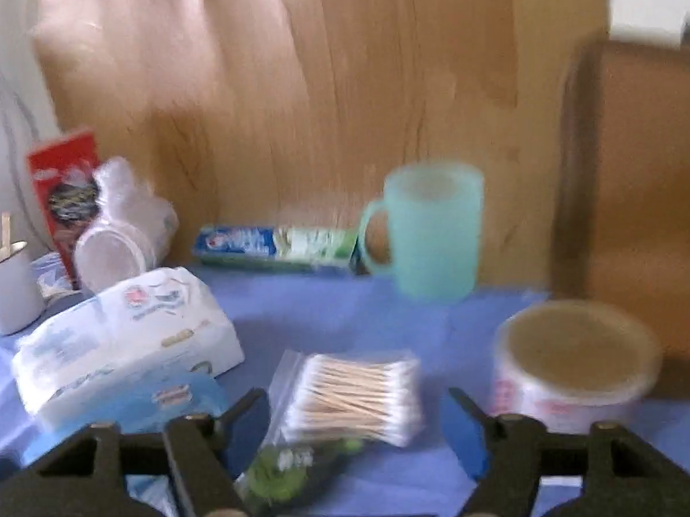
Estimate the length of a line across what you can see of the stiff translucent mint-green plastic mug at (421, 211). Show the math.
Real size ~ 11.3 cm
Edge pixels: (415, 298), (425, 162)
Size in pixels = sqrt((425 - 415)**2 + (298 - 162)**2) = 136 px
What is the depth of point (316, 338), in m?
0.316
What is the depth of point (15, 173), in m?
0.593
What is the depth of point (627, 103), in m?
0.271
